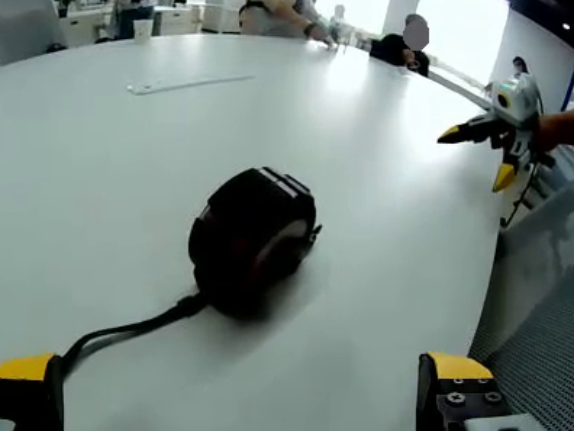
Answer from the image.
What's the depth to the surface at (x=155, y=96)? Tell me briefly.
The camera is separated from the surface at (x=155, y=96) by 48.3 centimetres.
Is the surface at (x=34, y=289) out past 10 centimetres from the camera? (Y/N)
Y
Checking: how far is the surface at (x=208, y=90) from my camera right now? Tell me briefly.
Looking through the camera, the surface at (x=208, y=90) is about 54.7 centimetres away.
